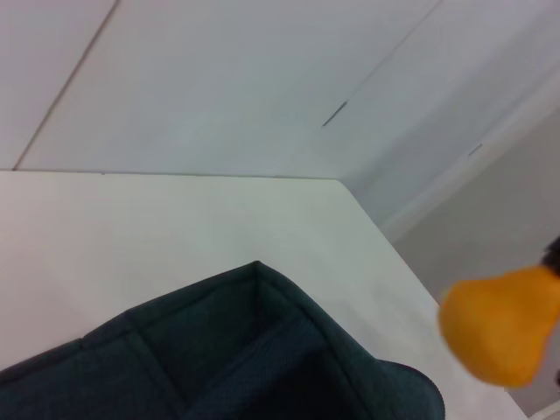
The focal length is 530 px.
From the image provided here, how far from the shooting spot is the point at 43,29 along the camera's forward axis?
1.086ft

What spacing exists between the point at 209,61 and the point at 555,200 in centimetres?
119.2

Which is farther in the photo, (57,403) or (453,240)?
(453,240)

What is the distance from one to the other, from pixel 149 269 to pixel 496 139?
102.3cm

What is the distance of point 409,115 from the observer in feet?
2.642

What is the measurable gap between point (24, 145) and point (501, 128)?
105.0cm

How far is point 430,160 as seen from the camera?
1082 mm

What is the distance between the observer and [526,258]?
1.388 meters

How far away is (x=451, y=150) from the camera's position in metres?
1.105

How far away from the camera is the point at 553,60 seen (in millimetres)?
981

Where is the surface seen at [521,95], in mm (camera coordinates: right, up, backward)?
(485, 230, -1060)

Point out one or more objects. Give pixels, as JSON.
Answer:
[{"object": "pear", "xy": [500, 325]}]

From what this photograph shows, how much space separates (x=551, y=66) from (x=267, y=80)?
2.408ft

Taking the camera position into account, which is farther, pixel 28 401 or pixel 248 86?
pixel 248 86

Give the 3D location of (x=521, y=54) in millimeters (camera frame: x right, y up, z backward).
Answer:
(392, 251, -856)

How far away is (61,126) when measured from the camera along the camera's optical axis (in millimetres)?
413

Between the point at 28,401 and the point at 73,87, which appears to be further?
the point at 73,87

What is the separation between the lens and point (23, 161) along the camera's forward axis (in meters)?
0.421
